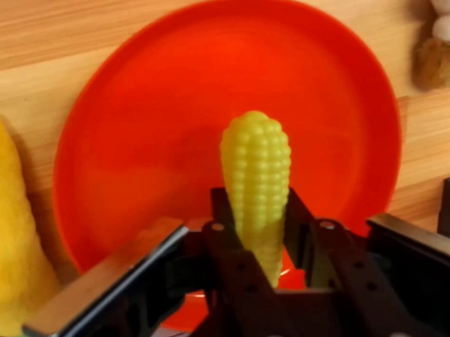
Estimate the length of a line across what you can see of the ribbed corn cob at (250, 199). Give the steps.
Real span ≈ 2.4 cm
Edges: (228, 199), (286, 199)
Span in the image = 286 - 228 = 58 px
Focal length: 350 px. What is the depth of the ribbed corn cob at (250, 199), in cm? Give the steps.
Depth = focal length × real span / span in the image = 350 × 2.4 / 58 = 14.5 cm
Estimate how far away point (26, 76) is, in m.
0.175
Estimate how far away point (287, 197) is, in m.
0.152
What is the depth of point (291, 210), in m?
0.142
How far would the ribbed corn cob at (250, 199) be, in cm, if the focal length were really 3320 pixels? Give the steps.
Depth = focal length × real span / span in the image = 3320 × 2.4 / 58 = 137.4 cm
